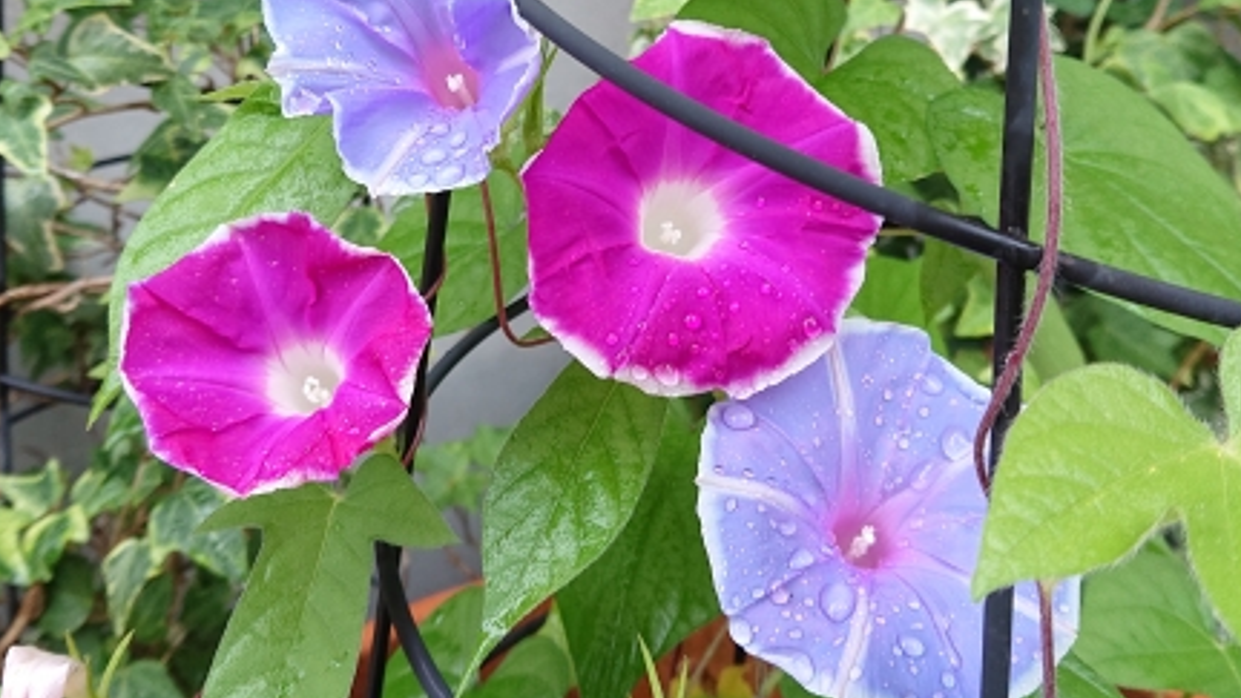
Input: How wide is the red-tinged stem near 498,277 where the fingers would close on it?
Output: Roughly 0.2 cm.
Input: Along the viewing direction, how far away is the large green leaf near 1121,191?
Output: 32.6 cm or so.
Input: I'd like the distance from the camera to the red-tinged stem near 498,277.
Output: Maybe 29.3 cm.
